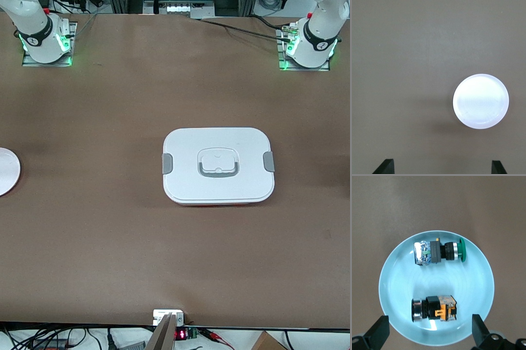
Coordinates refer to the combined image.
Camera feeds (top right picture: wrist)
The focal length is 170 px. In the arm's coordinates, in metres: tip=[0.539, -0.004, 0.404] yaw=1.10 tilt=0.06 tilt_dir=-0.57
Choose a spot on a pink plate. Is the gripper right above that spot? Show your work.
Pink plate: pixel (481, 101)
Where the gripper would land: (451, 100)
Gap right in the picture ≈ 0.099 m
Gap up in the picture ≈ -0.003 m
Picture right, in the arm's axes = (cos(yaw), sin(yaw)) = (cos(1.10), sin(1.10)) = (0.454, 0.891)
Picture up, in the arm's axes = (-sin(yaw), cos(yaw)) = (-0.891, 0.454)
Move = gap right × picture right + gap up × picture up = 0.099 × (0.454, 0.891) + (-0.003) × (-0.891, 0.454) = (0.048, 0.087) m
New position = tip + move = (0.539, -0.004) + (0.048, 0.087) = (0.587, 0.083) m
Length of the move = √(0.048² + 0.087²) = 0.099 m
Lined up (within 0.02 m)? 0.099 ≥ 0.02, so no
